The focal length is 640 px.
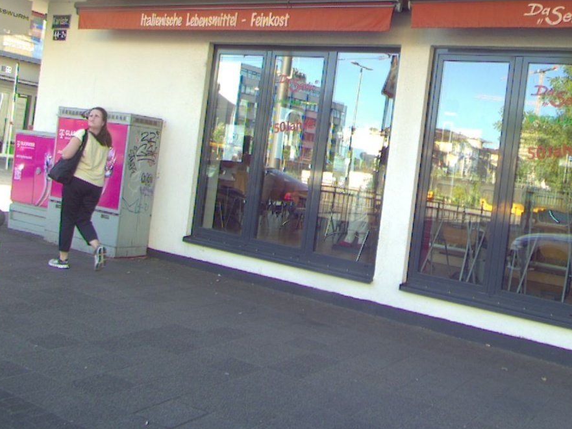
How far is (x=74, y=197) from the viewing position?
7.16 metres

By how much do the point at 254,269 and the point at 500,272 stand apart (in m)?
2.88

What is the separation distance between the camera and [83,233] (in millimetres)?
7289

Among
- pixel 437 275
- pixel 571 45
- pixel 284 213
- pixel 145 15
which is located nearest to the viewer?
pixel 571 45

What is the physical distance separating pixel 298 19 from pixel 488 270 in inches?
130

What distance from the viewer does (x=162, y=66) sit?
27.9ft

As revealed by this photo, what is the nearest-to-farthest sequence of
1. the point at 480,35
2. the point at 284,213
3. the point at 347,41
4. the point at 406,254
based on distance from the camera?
1. the point at 480,35
2. the point at 406,254
3. the point at 347,41
4. the point at 284,213

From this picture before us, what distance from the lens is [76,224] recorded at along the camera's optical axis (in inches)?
290

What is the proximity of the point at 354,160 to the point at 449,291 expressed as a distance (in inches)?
475

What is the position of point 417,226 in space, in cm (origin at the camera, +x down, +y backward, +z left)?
(12, -628, -132)

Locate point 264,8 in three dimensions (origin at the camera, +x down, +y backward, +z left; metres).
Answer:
(-2.17, -7.00, 0.22)

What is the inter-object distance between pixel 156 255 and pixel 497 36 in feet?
16.3

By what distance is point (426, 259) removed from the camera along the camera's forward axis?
6.55 m

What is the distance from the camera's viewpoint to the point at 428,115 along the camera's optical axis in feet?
20.6

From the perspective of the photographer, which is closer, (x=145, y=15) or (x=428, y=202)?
(x=428, y=202)

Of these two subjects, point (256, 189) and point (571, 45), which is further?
point (256, 189)

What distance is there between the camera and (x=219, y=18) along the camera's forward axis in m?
7.37

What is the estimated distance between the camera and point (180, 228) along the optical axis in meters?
8.25

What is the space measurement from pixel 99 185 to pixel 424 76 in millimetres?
3663

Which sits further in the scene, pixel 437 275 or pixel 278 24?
pixel 437 275

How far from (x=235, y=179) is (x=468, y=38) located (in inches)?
175

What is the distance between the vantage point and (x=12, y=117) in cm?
2834

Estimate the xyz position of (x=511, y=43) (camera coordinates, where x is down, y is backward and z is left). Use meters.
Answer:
(-1.54, -5.72, -2.12)
